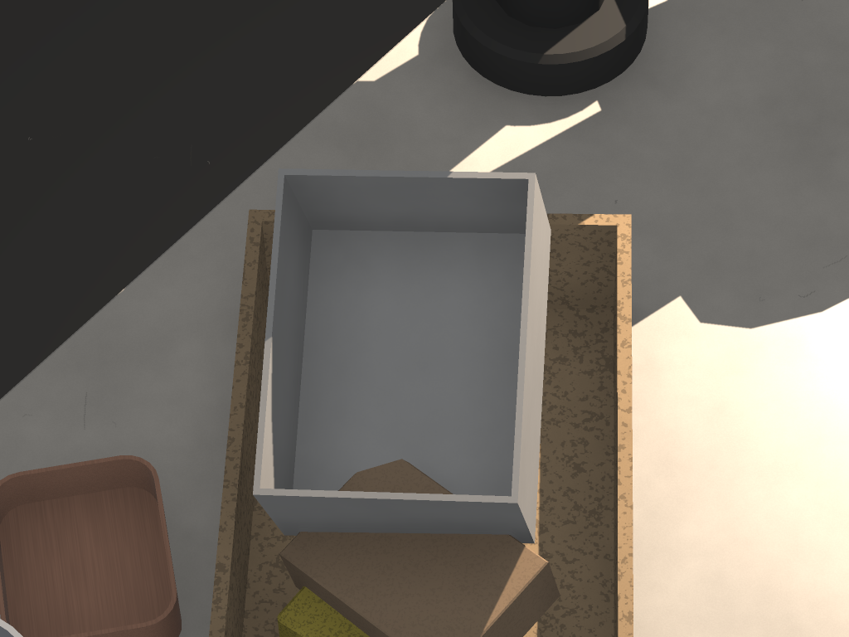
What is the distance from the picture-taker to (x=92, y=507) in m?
1.561

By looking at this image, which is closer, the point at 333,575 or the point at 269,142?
the point at 333,575

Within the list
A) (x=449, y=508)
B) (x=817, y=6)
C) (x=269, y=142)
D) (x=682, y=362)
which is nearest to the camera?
(x=449, y=508)

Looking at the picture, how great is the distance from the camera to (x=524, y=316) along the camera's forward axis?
142.2 cm

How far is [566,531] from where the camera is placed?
5.067 ft

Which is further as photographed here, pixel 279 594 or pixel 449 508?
pixel 279 594

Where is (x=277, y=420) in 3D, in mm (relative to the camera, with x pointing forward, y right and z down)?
(1454, -71, 49)

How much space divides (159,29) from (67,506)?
1461mm

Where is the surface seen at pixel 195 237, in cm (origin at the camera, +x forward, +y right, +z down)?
(167.2, -12.7, -4.5)

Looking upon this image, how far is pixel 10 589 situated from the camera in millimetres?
1531

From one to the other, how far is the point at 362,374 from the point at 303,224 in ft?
0.265

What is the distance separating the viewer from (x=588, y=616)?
151.3 centimetres

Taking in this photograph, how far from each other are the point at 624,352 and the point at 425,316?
0.102 meters

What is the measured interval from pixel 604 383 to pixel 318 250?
0.177 m

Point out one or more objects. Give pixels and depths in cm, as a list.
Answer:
- box [422, 573]: 146.1 cm

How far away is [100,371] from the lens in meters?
1.617

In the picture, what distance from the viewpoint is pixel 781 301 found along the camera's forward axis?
163.5 centimetres

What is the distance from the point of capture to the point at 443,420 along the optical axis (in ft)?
4.923
